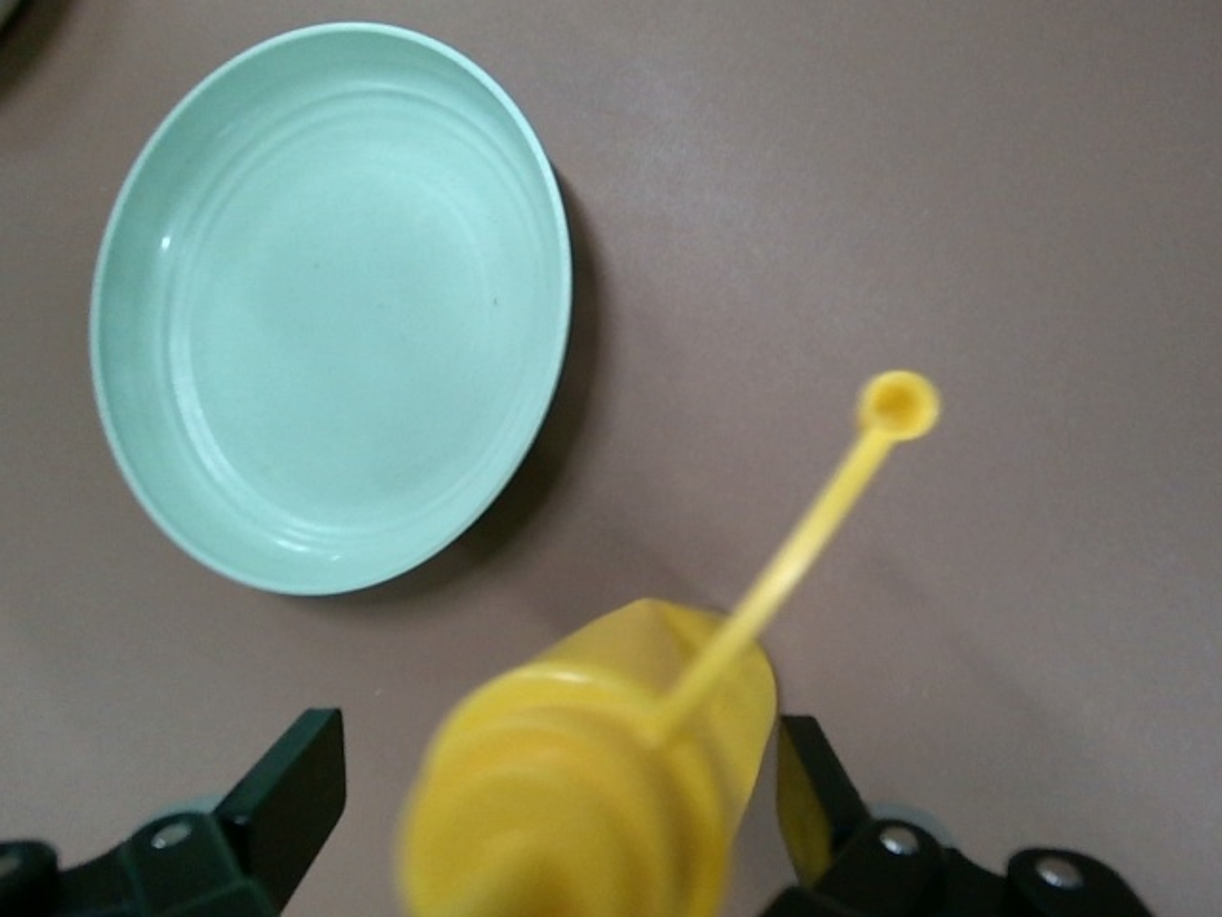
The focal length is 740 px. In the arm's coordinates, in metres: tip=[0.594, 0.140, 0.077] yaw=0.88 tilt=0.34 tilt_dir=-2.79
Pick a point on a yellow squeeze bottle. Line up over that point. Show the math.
Yellow squeeze bottle: pixel (583, 788)
Where the gripper would land: (567, 730)
Gap right in the image ~ 0.021 m
Gap up in the image ~ 0.007 m, ignoring height (the point only appears below the landing spot because of the viewpoint)
Image right, in the arm's axes = (cos(yaw), sin(yaw)) = (cos(0.88), sin(0.88)) = (0.637, 0.771)
Image up, in the arm's axes = (-sin(yaw), cos(yaw)) = (-0.771, 0.637)
Move = gap right * image right + gap up * image up = 0.021 * (0.637, 0.771) + 0.007 * (-0.771, 0.637) = (0.008, 0.021) m
New position = tip + move = (0.594, 0.140) + (0.008, 0.021) = (0.602, 0.161) m
Distance to move = sqrt(0.008**2 + 0.021**2) = 0.022 m
Lined up before the move (within 0.02 m)? 0.022 >= 0.02, so no
